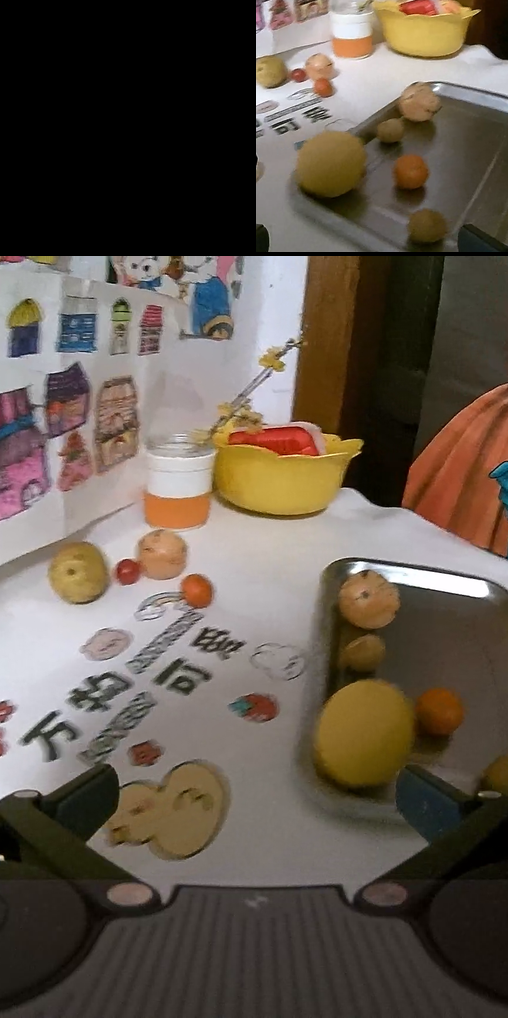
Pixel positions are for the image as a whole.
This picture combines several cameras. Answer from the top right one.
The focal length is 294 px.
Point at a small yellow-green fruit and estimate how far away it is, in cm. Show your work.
Position in the image: (426, 225)
Opposite edges: (407, 226), (447, 226)
Size in the image = 447 − 407 = 40 px
True size ≈ 3.0 cm
Depth = focal length × true size ÷ size in the image = 294 × 3.0 ÷ 40 = 22.1 cm
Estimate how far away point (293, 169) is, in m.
0.30
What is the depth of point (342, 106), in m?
0.41
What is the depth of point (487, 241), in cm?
10.1
